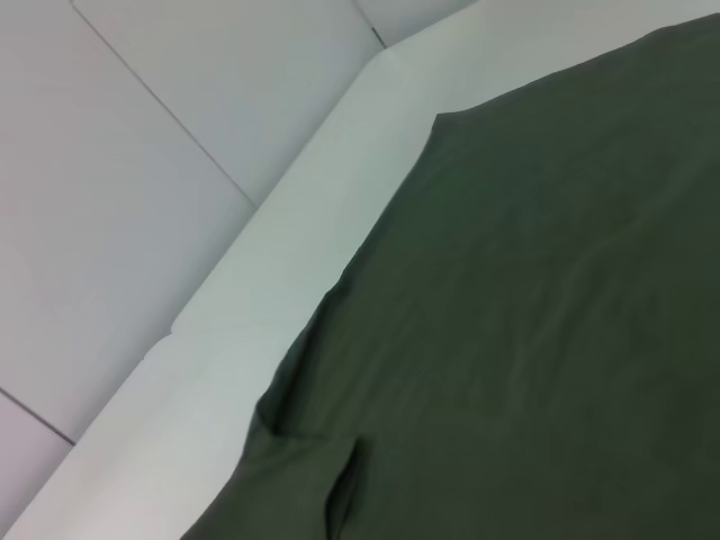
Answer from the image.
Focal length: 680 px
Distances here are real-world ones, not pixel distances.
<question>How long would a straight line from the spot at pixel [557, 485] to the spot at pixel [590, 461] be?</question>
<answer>About 1.9 cm apart.</answer>
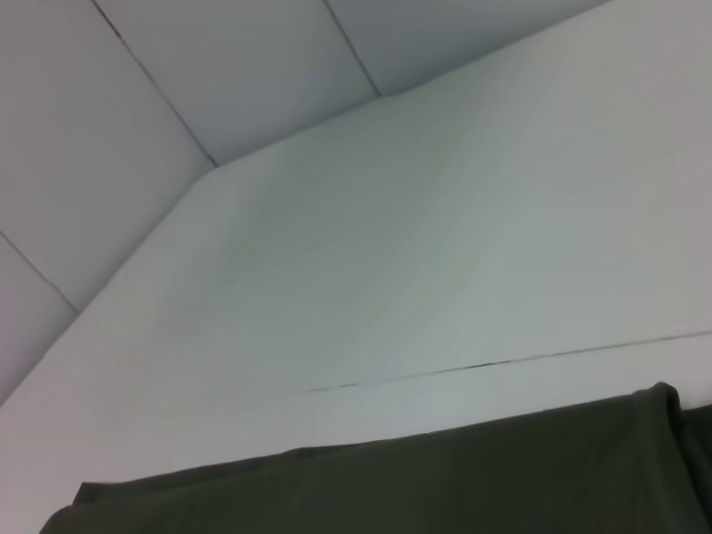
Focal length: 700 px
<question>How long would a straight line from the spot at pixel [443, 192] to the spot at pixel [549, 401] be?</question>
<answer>About 31.9 cm apart.</answer>
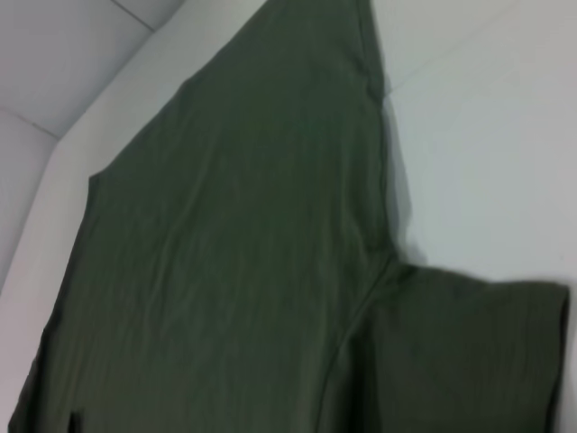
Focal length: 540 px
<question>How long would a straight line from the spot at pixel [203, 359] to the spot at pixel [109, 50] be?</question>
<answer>About 80.3 cm apart.</answer>
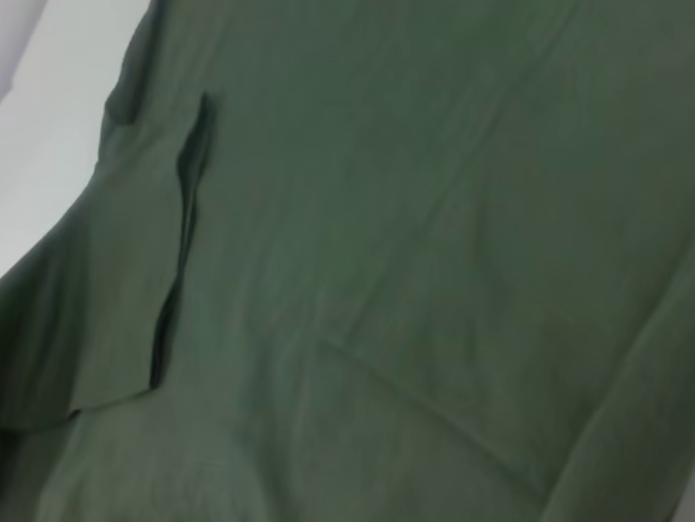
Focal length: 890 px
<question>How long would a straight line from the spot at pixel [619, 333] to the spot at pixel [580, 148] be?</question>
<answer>About 6.8 cm apart.</answer>
